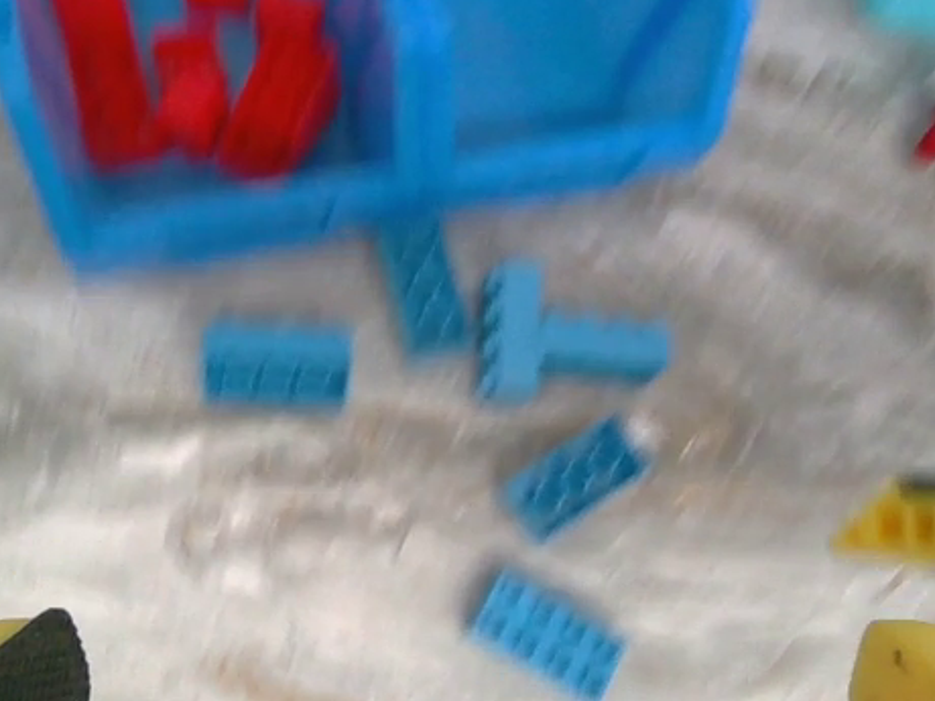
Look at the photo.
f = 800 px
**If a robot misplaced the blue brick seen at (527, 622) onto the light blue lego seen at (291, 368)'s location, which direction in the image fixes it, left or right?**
right

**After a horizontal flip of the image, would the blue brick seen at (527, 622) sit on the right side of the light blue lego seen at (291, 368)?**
no

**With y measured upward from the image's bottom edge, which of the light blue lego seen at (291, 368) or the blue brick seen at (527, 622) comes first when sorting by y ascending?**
the blue brick

